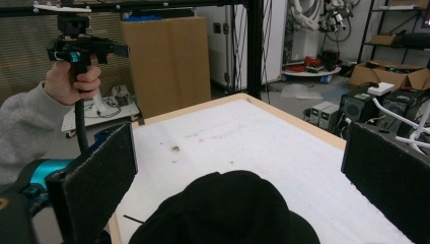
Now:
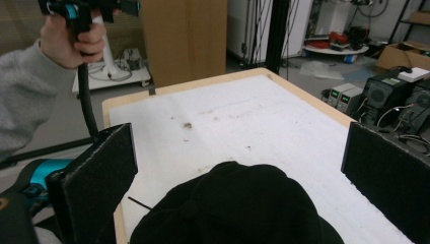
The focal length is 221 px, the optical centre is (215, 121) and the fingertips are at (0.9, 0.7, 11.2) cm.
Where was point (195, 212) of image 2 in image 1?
[182, 209]
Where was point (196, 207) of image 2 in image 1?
[182, 206]
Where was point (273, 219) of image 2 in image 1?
[249, 212]
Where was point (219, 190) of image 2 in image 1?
[202, 191]
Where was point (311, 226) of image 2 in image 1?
[281, 215]
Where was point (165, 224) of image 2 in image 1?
[158, 223]
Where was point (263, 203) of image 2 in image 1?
[240, 200]
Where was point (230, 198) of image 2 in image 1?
[211, 197]
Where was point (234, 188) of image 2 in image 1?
[215, 189]
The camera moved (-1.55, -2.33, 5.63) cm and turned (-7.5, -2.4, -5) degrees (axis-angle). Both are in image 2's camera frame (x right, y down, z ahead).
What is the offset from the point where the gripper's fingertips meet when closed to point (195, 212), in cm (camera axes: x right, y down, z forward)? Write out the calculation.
Same point in image 1: (182, 209)
Lens distortion: small
With the camera's turn undone = (182, 209) rotated by (7.5, 2.4, 5) degrees = (187, 174)
Parallax in y = 174 − 212 = -38 px
Pixels from centre = 174 − 121 = 53 px
Depth = (focal length × move down − pixels from centre × move ahead) / parallax = (221 × (-2.33) − 53 × 5.63) / (-38) = (-514.93 − 298.39) / (-38) = -813.32 / (-38) = 21.4 cm
Right of the camera = (x − centre x) × depth / focal length = (195 − 215) × 21.4 / 221 = -1.9 cm
Down from the camera = (y − centre y) × depth / focal length = (212 − 121) × 21.4 / 221 = 8.8 cm
Offset = (right, down, depth) − fingertips = (-1.9, 8.8, 21.4) − (0.9, 0.7, 11.2) = (-2.8, 8.1, 10.2) cm
Between the fingers? no
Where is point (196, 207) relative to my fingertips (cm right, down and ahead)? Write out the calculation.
Same point in image 1: (182, 206)
Lens distortion: small
With the camera's turn undone = (182, 206) rotated by (7.5, 2.4, 5) degrees = (187, 171)
Parallax in y = 171 − 207 = -36 px
Pixels from centre = 171 − 121 = 50 px
Depth = (focal length × move down − pixels from centre × move ahead) / parallax = (221 × (-2.33) − 50 × 5.63) / (-36) = (-514.93 − 281.5) / (-36) = -796.43 / (-36) = 22.1 cm
Right of the camera = (x − centre x) × depth / focal length = (196 − 215) × 22.1 / 221 = -1.9 cm
Down from the camera = (y − centre y) × depth / focal length = (207 − 121) × 22.1 / 221 = 8.6 cm
Offset = (right, down, depth) − fingertips = (-1.9, 8.6, 22.1) − (0.9, 0.7, 11.2) = (-2.8, 7.9, 10.9) cm
Between the fingers? no
